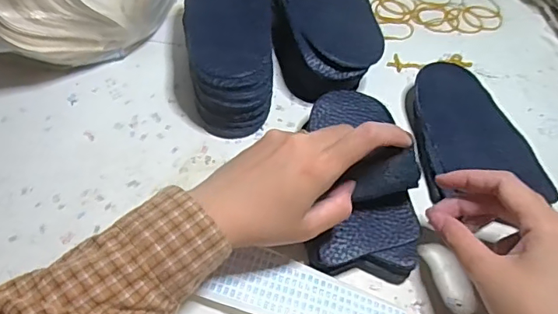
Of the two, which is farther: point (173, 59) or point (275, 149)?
point (173, 59)

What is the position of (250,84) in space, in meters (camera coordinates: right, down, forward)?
(-0.024, -0.060, 0.398)

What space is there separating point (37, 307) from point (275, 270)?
165 mm

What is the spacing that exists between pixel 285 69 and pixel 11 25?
26.0cm

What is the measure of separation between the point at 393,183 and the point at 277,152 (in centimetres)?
9.5

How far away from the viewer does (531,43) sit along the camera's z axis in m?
0.548

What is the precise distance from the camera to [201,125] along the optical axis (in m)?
0.435

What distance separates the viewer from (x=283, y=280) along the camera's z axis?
0.351 m

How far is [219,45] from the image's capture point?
410mm

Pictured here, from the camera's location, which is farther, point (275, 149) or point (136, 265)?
point (275, 149)

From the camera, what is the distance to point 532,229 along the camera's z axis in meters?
0.310

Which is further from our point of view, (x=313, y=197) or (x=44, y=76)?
(x=44, y=76)

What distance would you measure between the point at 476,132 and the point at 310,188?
20.5 centimetres

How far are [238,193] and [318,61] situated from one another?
17.4 cm

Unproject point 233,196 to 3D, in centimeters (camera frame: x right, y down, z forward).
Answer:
(-2.9, 2.4, 30.1)

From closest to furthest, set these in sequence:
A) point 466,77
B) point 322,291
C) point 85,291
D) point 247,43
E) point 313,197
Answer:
point 85,291
point 313,197
point 322,291
point 247,43
point 466,77

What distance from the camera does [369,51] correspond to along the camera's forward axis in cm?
43.6

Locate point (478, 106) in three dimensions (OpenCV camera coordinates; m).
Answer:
(0.173, -0.045, 0.455)

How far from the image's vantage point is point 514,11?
0.574 m

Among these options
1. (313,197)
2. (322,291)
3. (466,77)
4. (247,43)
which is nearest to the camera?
(313,197)

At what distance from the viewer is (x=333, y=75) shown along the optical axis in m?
0.428

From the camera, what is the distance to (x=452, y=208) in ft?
1.184

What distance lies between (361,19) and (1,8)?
0.309 metres
